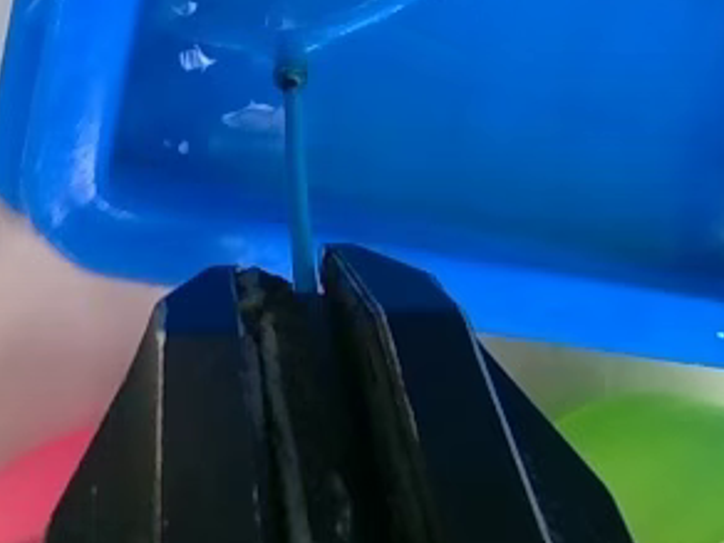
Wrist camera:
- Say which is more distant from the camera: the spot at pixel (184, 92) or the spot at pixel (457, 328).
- It would be the spot at pixel (184, 92).
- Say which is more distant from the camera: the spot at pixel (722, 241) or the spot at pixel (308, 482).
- It would be the spot at pixel (722, 241).
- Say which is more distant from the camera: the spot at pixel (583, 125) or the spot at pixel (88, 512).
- It would be the spot at pixel (583, 125).
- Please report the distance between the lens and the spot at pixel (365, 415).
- Somewhere near 0.070 metres.
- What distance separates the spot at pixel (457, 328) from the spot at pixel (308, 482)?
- Approximately 0.016 metres.
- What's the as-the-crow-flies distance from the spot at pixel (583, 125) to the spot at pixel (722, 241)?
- Somewhere around 0.047 metres.
